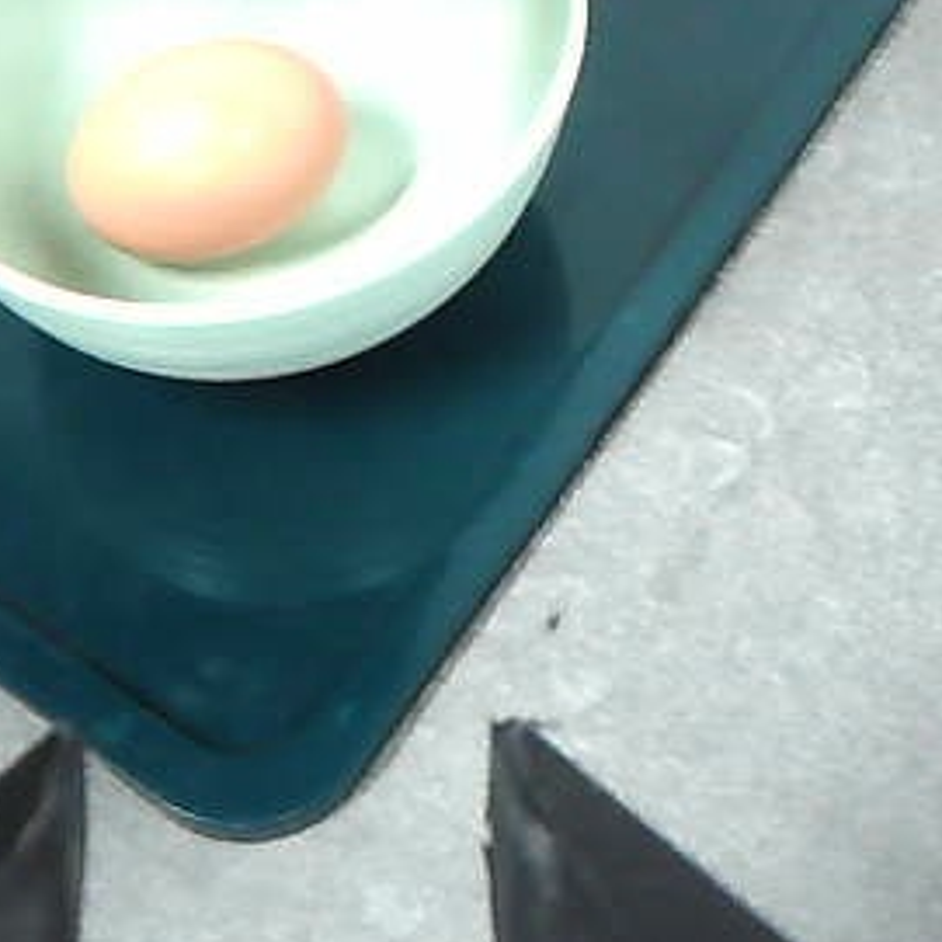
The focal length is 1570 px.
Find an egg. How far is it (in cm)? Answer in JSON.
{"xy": [206, 147], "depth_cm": 30.4}
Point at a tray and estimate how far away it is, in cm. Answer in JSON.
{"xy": [224, 578], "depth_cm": 30.1}
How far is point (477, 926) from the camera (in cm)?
26.5
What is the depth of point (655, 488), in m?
0.30
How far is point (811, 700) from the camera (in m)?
0.28
